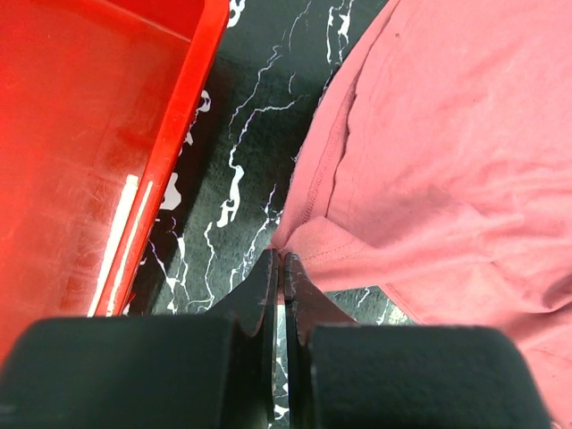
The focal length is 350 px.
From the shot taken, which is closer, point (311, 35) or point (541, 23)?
point (311, 35)

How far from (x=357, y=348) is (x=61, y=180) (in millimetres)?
293

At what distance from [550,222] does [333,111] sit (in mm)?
235

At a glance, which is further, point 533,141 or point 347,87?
point 533,141

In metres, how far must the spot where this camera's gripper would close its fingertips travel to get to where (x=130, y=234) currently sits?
0.110

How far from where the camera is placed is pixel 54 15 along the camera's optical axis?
0.250 m

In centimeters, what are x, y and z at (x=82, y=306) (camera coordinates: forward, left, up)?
(27.2, 16.1, -7.0)

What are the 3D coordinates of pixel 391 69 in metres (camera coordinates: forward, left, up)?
(0.289, -0.086, 0.124)

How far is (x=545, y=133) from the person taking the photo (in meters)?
0.318

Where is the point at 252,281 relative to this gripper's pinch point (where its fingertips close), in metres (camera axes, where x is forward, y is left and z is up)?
(-0.041, 0.009, -0.001)

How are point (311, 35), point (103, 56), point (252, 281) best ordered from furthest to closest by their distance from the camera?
1. point (311, 35)
2. point (103, 56)
3. point (252, 281)

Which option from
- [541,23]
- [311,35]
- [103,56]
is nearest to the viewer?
[103,56]

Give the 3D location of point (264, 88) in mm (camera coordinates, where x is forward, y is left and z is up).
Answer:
(281, 18, 104)

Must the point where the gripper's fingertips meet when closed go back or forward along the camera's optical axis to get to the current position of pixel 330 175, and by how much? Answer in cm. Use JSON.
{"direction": "forward", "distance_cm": 13.1}

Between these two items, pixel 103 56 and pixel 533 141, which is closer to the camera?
pixel 103 56

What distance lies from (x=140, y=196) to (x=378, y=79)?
0.681ft

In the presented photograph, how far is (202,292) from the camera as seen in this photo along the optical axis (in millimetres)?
292

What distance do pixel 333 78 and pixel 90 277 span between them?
24.9 centimetres

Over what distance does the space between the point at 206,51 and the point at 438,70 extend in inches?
7.99

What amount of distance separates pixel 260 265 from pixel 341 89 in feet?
0.666

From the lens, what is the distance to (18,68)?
0.250 meters

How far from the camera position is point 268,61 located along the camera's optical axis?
0.279m

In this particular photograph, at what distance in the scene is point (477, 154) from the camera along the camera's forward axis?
0.308m

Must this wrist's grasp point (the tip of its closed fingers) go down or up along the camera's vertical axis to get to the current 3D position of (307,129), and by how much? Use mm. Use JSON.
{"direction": "up", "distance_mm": 93}

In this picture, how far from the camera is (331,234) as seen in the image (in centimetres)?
25.0

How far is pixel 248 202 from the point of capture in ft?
0.948

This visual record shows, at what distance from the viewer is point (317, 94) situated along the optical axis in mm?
287
